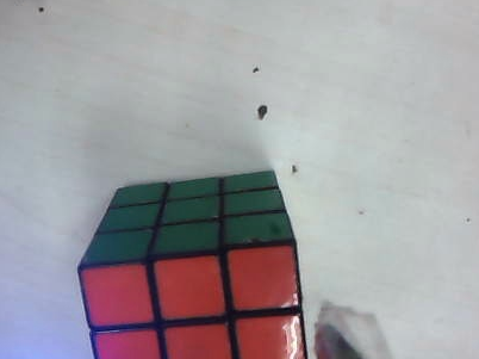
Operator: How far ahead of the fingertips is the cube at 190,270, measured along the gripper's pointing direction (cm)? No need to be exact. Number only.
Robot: 4
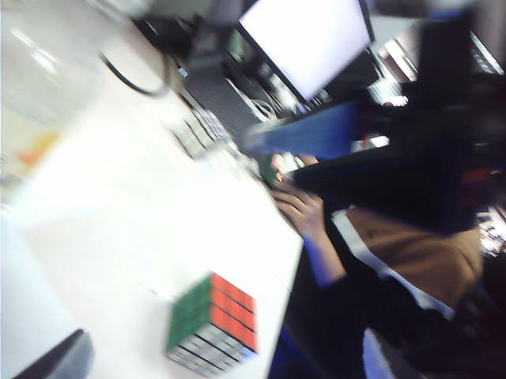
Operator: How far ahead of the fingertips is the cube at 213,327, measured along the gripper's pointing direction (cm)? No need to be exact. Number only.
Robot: 13
